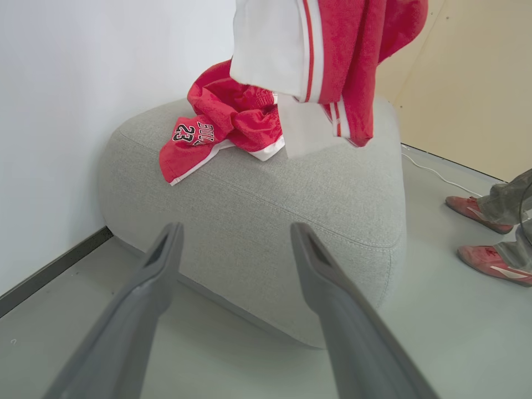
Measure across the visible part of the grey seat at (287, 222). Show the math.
True size ≈ 55.0 cm
Endpoints: (104, 222), (405, 223)
Apparent size = √((405 - 104)² + (223 - 222)²) = 301 px
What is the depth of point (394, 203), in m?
0.43
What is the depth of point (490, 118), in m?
1.57
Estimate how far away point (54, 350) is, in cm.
44.9
